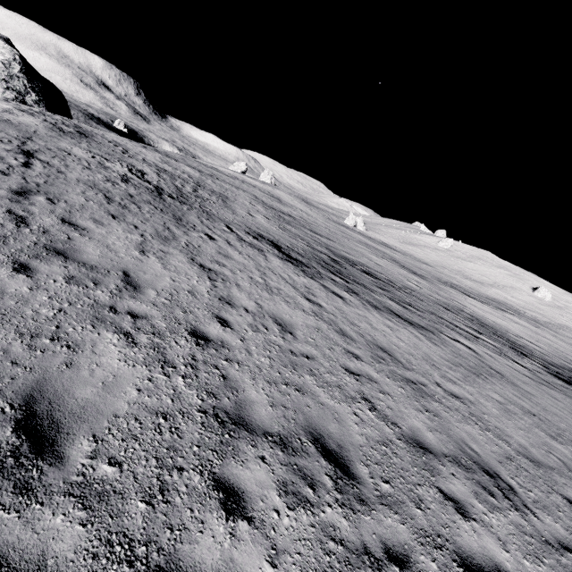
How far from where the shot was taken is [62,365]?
13.6 ft

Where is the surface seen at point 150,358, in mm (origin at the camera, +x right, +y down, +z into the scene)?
(-2365, 1272, 4996)

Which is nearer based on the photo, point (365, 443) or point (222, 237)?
point (365, 443)

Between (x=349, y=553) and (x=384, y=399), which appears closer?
(x=349, y=553)

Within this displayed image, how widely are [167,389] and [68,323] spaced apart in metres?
2.12

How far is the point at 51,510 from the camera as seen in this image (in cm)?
272

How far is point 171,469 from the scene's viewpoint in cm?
351

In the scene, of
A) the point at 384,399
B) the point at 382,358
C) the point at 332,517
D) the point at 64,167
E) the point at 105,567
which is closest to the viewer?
the point at 105,567

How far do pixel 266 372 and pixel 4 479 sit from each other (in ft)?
13.2

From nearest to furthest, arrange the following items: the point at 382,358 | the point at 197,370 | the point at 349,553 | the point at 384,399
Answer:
the point at 349,553, the point at 197,370, the point at 384,399, the point at 382,358

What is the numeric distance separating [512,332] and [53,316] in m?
36.0

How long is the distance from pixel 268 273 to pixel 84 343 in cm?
807

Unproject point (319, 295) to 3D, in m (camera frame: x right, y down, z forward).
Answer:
(1.47, 0.41, 12.55)

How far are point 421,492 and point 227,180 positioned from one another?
44.9m

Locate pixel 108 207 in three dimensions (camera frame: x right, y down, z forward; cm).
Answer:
(-677, -299, 1092)

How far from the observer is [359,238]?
53.2 meters

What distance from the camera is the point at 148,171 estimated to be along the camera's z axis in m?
21.9

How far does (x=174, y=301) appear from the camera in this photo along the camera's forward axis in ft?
23.0

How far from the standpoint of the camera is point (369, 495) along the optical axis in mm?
4402

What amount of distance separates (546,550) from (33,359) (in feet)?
28.9

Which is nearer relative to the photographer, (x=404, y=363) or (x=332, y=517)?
(x=332, y=517)

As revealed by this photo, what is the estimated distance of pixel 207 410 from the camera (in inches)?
178

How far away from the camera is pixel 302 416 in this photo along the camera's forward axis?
534cm
